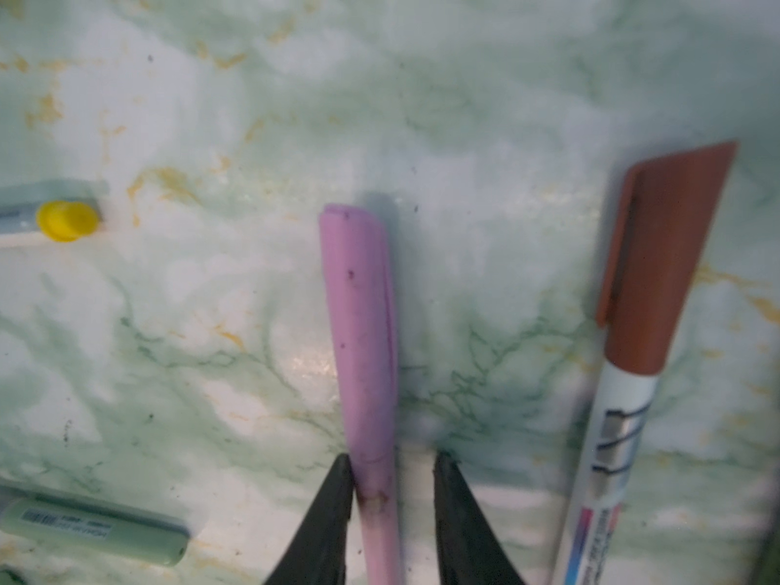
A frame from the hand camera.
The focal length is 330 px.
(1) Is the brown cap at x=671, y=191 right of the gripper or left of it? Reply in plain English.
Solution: Horizontally, the brown cap at x=671, y=191 is offset from the gripper to the right.
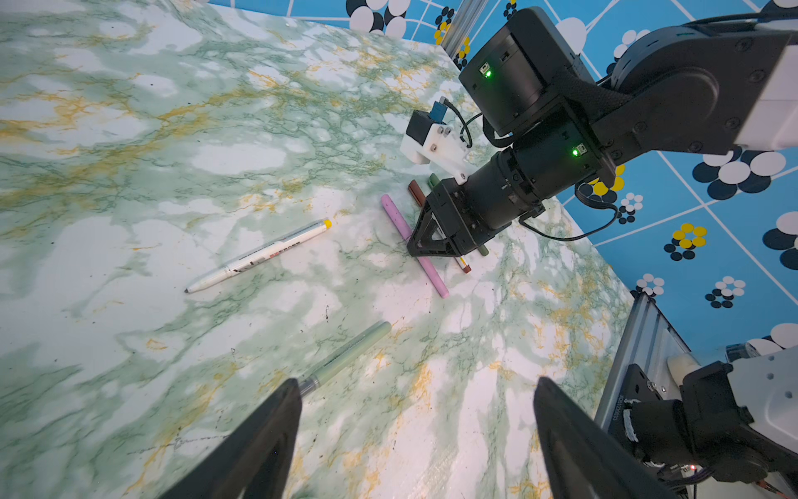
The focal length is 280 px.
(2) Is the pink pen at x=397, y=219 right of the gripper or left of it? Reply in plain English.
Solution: Horizontally, the pink pen at x=397, y=219 is offset from the gripper to the left.
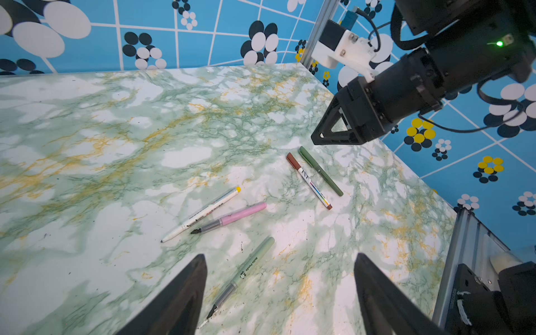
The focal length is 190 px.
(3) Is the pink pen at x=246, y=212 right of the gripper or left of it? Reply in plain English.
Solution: Horizontally, the pink pen at x=246, y=212 is offset from the gripper to the left.
